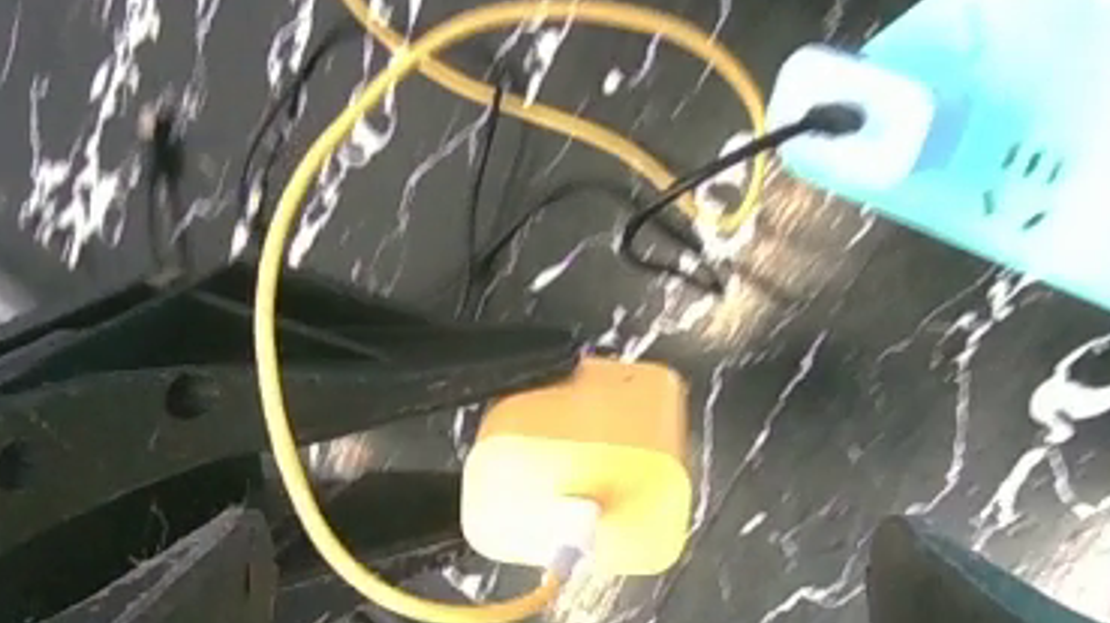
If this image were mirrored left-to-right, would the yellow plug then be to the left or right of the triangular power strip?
Right
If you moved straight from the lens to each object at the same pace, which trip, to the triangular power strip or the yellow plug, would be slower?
The triangular power strip
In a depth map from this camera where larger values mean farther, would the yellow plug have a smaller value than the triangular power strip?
Yes
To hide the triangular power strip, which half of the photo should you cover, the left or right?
Right
